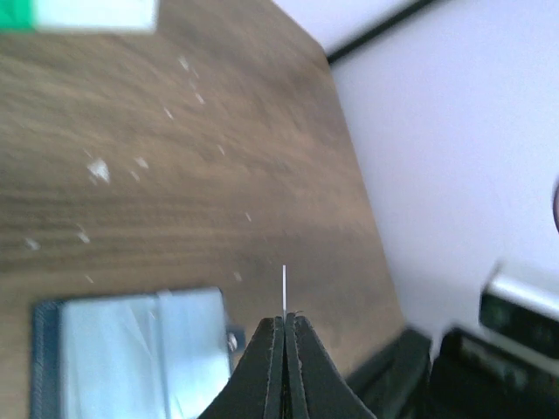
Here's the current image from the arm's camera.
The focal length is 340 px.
Which is closer: the spot at pixel [394, 248], the spot at pixel [120, 296]? spot at pixel [120, 296]
Determine whether the spot at pixel [106, 302] is positioned at a distance of less than 49 centimetres from the camera. True or false? true
Need to know the nearer one: the spot at pixel [396, 402] or the spot at pixel [458, 319]. spot at pixel [396, 402]
Check: the spot at pixel [456, 273] nearer than 100 centimetres to camera? True or false? true
Guess how far the spot at pixel [446, 73] is from the lens. Measure in cm. Just the number. 74.8
I'm wondering how far the spot at pixel [394, 248] is from the spot at pixel [458, 319]. Measure in cm. Just the number. 19.3
Between the spot at pixel [106, 302] and the spot at pixel [456, 273], how far is it? Measure in cm. Just the number. 68.3
In the actual world, the spot at pixel [396, 402] is how far from the spot at pixel [446, 73]? Measure in cm. Just the number. 75.6
